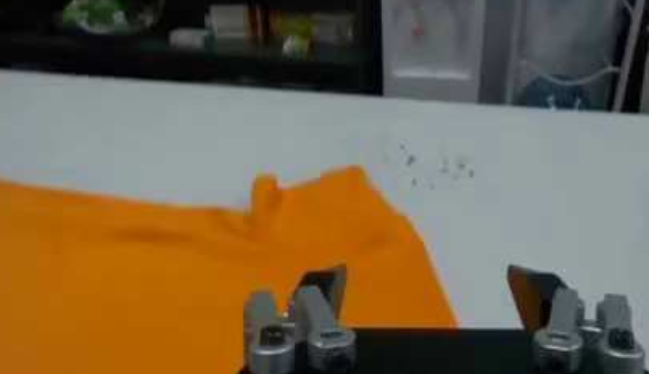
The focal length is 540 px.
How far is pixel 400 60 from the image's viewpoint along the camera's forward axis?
1576mm

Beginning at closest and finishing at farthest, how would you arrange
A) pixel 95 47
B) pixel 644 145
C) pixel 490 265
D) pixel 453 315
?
1. pixel 453 315
2. pixel 490 265
3. pixel 644 145
4. pixel 95 47

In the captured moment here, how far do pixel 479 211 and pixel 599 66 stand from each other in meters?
1.54

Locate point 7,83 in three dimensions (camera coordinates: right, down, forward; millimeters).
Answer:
(-465, -156, 857)

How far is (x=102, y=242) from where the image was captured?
52.1 centimetres

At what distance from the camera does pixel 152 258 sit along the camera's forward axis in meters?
0.49

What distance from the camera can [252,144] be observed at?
0.65 meters

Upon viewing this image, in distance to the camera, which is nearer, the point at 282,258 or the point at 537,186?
the point at 282,258

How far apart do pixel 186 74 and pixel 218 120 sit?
1.50 m

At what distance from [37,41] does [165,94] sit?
148.7 centimetres

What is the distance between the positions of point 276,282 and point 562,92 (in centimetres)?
146.0

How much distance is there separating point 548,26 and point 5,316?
5.720ft

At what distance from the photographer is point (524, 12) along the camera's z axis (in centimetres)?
166.4

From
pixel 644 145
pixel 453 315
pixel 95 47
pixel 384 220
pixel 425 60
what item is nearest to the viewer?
pixel 453 315

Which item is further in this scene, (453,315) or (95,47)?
(95,47)

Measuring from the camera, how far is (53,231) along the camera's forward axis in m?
0.54

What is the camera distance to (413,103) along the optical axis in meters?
0.70

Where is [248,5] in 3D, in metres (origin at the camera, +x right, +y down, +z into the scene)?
(-0.266, -0.653, 1.945)

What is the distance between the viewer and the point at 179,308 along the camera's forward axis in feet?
1.45

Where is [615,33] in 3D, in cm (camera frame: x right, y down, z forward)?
(97.6, -51.5, 164.1)

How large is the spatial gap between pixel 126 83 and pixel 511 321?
2.150 feet

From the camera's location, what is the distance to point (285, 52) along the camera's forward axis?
1.75 meters

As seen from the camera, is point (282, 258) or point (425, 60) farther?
point (425, 60)
